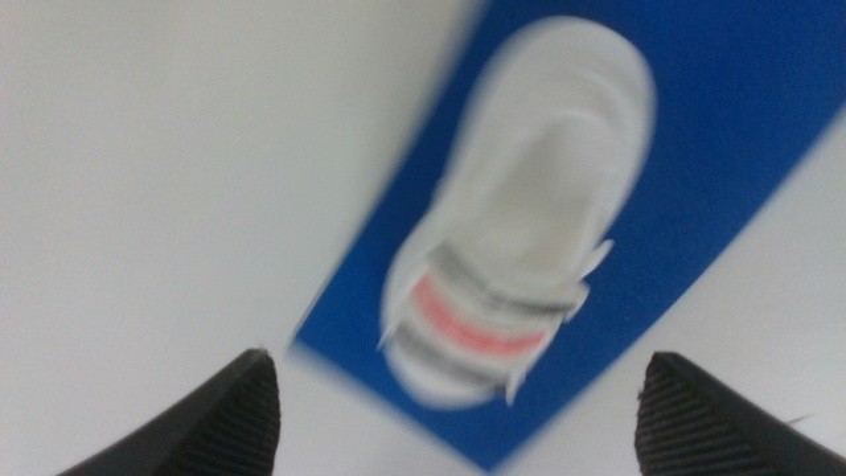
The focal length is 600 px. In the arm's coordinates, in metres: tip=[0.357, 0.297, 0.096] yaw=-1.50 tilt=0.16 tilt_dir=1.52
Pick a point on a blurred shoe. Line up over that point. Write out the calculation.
Blurred shoe: at (530, 210)
Where the gripper would land: (481, 257)
Gap right in the picture ≈ 0.015 m
Gap up in the picture ≈ 0.017 m
Picture right, in the arm's axes = (cos(yaw), sin(yaw)) = (cos(-1.50), sin(-1.50)) = (0.071, -0.997)
Picture up, in the arm's axes = (-sin(yaw), cos(yaw)) = (0.997, 0.071)
Move = gap right × picture right + gap up × picture up = 0.015 × (0.071, -0.997) + 0.017 × (0.997, 0.071) = (0.018, -0.014) m
New position = tip + move = (0.357, 0.297) + (0.018, -0.014) = (0.375, 0.283) m
Length of the move = √(0.018² + (-0.014)²) = 0.023 m
Lined up before the move (within 0.02 m)? 0.023 ≥ 0.02, so no
